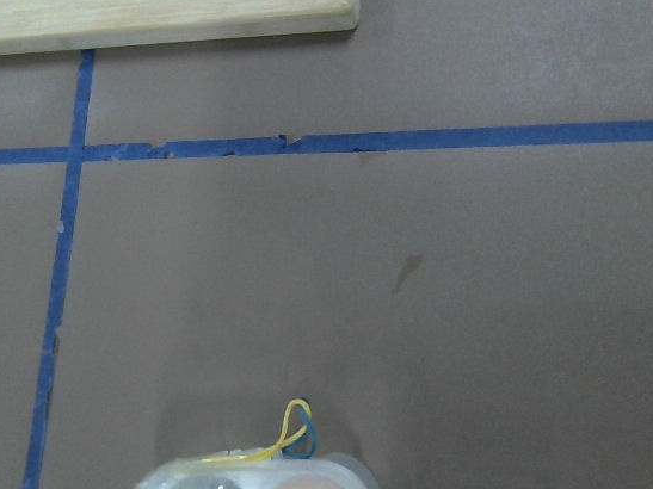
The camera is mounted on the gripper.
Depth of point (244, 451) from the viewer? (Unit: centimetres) approx. 27.0 cm
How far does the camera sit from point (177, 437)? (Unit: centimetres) approx. 27.9 cm
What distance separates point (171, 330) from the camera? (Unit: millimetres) approx. 292 mm
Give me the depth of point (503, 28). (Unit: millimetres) approx. 284 mm
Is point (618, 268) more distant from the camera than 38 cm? no
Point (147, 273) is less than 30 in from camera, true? yes
